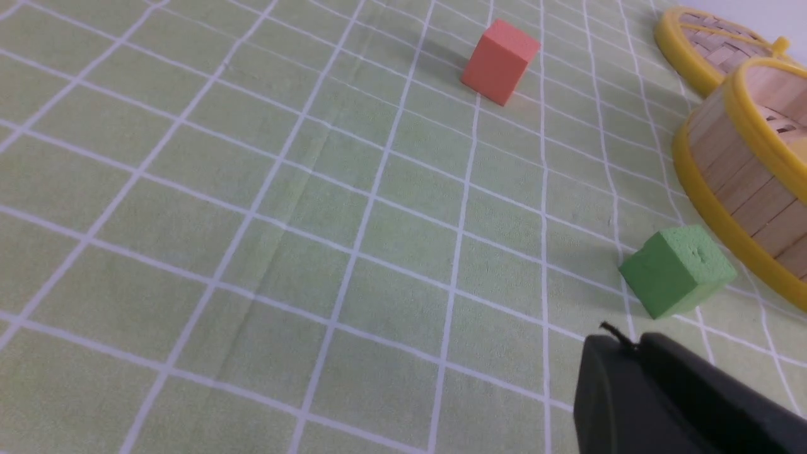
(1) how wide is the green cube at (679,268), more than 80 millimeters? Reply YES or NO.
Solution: NO.
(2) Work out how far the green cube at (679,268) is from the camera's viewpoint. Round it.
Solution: 30 centimeters.
